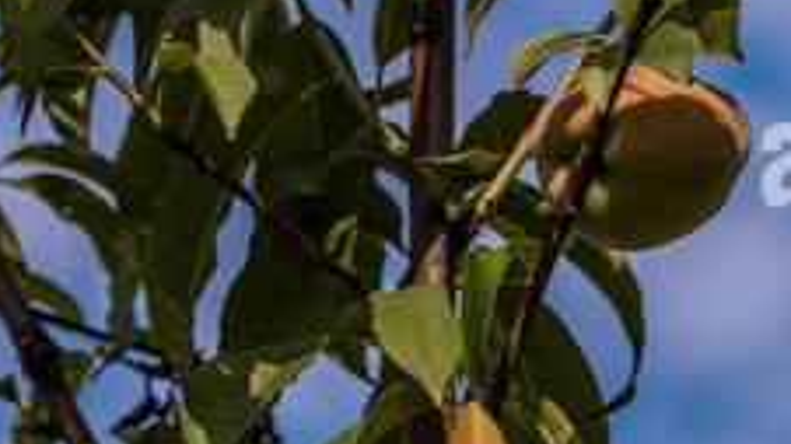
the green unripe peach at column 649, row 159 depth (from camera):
118.1 centimetres
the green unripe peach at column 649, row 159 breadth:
6.7 centimetres
